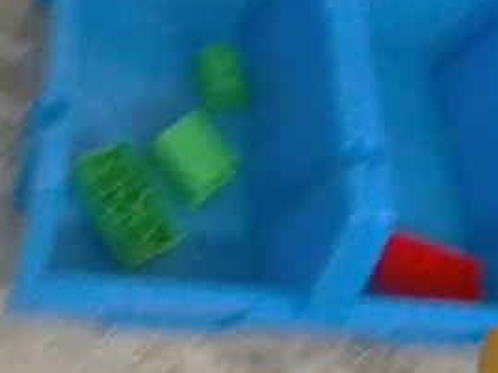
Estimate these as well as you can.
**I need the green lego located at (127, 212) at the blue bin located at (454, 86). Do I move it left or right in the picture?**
Right

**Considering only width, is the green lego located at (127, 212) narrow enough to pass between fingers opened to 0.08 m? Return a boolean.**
True

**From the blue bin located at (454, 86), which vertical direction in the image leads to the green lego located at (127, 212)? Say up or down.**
Down

